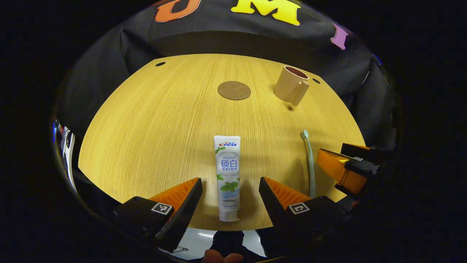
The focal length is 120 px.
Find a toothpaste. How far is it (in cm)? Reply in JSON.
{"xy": [227, 178], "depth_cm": 14.5}
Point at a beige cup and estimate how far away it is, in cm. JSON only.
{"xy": [291, 86], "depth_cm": 24.6}
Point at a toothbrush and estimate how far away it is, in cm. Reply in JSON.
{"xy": [309, 160], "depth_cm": 19.1}
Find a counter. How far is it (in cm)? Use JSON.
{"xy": [157, 128], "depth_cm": 20.9}
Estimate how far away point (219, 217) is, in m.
0.131
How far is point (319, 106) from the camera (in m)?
0.305
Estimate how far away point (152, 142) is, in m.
0.191
